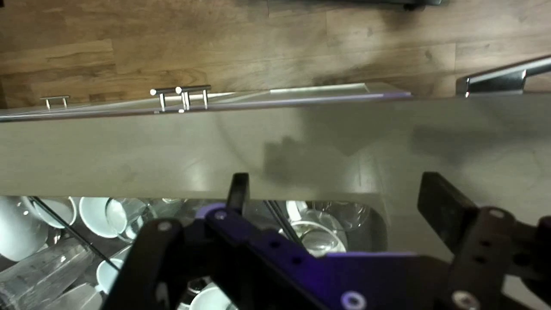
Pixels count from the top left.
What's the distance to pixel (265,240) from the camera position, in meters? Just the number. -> 0.094
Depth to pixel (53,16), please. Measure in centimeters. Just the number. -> 135.8
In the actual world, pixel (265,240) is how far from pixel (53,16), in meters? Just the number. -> 1.705
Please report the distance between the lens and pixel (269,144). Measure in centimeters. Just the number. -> 30.8
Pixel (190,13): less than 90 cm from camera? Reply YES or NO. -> NO
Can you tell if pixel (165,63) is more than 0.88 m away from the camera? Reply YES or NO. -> YES
